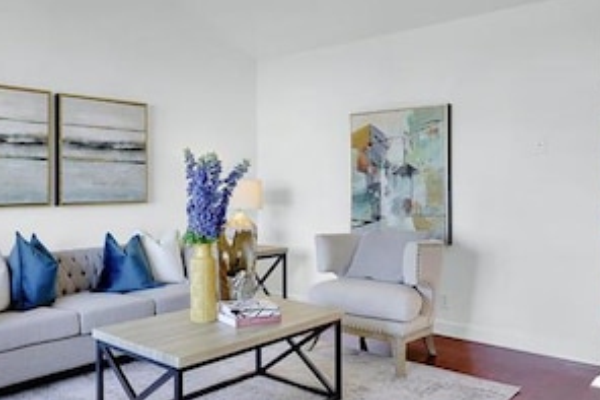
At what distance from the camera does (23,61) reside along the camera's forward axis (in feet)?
12.3

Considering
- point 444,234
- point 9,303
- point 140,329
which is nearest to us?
point 140,329

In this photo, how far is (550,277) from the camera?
457 centimetres

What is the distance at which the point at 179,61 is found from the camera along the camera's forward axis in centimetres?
507

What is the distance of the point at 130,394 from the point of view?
2.52 meters

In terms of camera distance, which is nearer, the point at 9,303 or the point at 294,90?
the point at 9,303

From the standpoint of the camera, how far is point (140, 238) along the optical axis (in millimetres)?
4174

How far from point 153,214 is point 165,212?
5.5 inches

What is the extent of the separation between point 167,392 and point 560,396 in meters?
2.21

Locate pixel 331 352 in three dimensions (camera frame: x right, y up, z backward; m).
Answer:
(0.17, -1.06, -4.20)

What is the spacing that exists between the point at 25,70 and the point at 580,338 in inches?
168

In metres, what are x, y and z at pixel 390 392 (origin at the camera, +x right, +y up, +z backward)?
(0.47, -1.09, -3.49)

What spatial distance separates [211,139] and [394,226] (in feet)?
5.90

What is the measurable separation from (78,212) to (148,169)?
0.80m

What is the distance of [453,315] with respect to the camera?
4.96 m

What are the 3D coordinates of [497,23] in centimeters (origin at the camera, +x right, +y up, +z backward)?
(140, 133, -471)

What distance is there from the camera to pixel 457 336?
4915mm

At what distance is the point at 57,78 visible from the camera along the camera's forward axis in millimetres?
4000

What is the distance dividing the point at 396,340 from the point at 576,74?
7.33 feet

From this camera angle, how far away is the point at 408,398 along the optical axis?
11.2 feet

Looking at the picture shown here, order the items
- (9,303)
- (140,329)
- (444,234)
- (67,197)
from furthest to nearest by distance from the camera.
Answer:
(444,234), (67,197), (9,303), (140,329)

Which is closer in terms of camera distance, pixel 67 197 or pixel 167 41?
pixel 67 197

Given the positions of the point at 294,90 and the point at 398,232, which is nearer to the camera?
the point at 398,232
